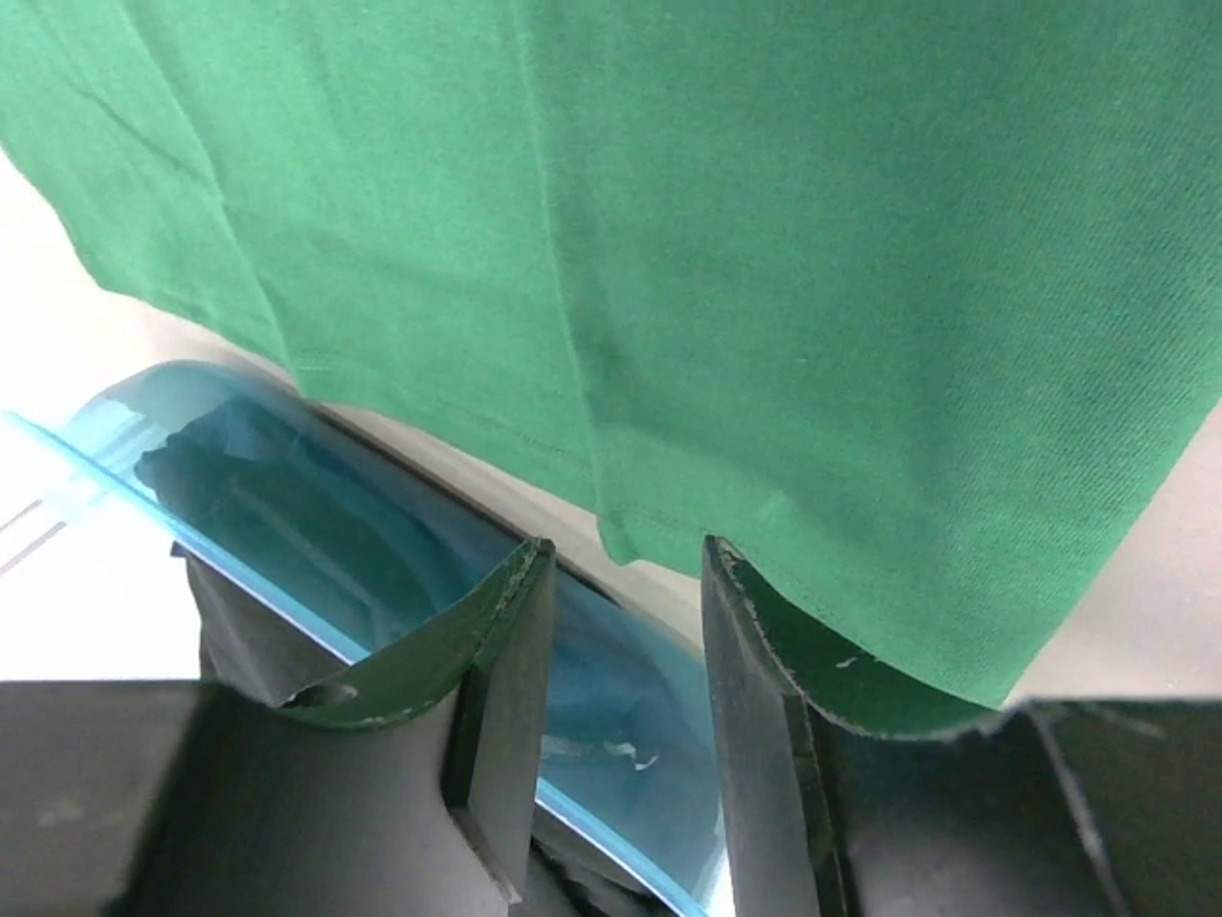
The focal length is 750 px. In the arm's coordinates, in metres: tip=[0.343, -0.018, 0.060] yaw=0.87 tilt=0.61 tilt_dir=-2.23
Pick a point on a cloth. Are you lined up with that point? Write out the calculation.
Cloth: pixel (833, 285)
Where the gripper would land, going straight down: (721, 437)
Gap right in the image ≈ 0.015 m
Gap up in the image ≈ 0.048 m
Image right, in the arm's axes = (cos(yaw), sin(yaw)) = (cos(0.87), sin(0.87)) = (0.645, 0.764)
Image up, in the arm's axes = (-sin(yaw), cos(yaw)) = (-0.764, 0.645)
Move = gap right × image right + gap up × image up = 0.015 × (0.645, 0.764) + 0.048 × (-0.764, 0.645) = (-0.027, 0.042) m
New position = tip + move = (0.343, -0.018) + (-0.027, 0.042) = (0.316, 0.024) m
Distance to move = √((-0.027)² + 0.042²) = 0.050 m
Lined up (within 0.02 m)? 0.050 ≥ 0.02, so no
